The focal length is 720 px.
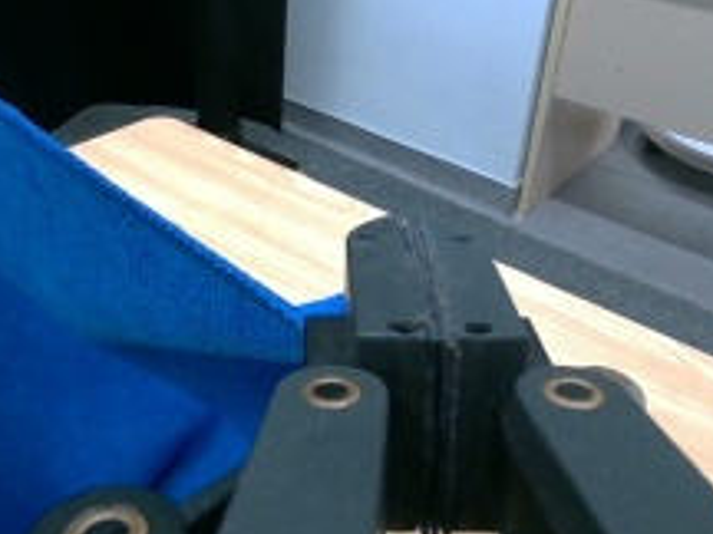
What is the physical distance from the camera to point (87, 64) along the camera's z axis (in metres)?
1.58

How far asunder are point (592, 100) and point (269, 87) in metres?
0.77

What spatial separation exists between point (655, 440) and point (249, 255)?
1.736 feet

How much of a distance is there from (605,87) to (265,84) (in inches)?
31.56

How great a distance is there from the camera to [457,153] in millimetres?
1811

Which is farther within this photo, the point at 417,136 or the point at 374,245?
the point at 417,136

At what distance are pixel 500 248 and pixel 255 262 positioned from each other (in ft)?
3.78

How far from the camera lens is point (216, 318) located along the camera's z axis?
0.16m

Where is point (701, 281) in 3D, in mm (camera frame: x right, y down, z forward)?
(757, 31, 1586)

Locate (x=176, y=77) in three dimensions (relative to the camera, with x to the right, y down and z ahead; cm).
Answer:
(-44.6, -47.2, 175.1)

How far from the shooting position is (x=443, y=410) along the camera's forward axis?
0.08 metres

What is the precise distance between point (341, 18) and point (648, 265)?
97.4cm

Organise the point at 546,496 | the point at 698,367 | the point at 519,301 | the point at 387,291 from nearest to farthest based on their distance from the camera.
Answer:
1. the point at 546,496
2. the point at 387,291
3. the point at 698,367
4. the point at 519,301

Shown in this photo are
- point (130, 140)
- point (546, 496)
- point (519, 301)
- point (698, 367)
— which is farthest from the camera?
point (130, 140)

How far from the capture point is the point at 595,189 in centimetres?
190.0

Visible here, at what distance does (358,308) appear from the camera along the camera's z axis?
8.6 cm

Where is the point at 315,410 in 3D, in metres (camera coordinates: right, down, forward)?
(-0.004, 0.013, 0.068)

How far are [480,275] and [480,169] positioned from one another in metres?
1.74

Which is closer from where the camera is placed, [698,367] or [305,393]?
[305,393]

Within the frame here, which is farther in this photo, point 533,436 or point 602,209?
point 602,209

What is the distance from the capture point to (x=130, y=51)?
1.64 metres

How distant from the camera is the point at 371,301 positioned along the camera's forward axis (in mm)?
88

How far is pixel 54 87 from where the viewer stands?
60.66 inches
